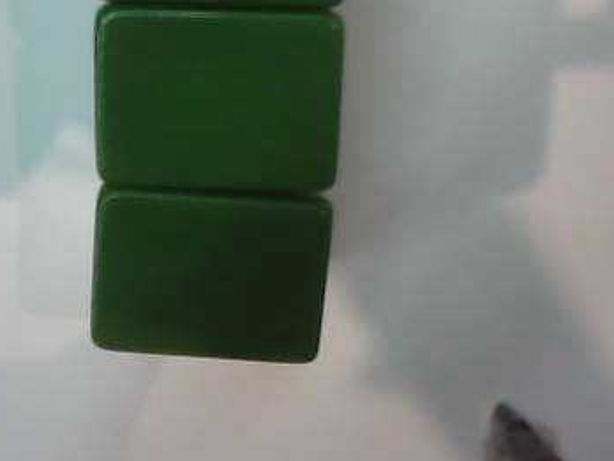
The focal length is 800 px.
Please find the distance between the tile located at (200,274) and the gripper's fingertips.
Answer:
55 millimetres away.
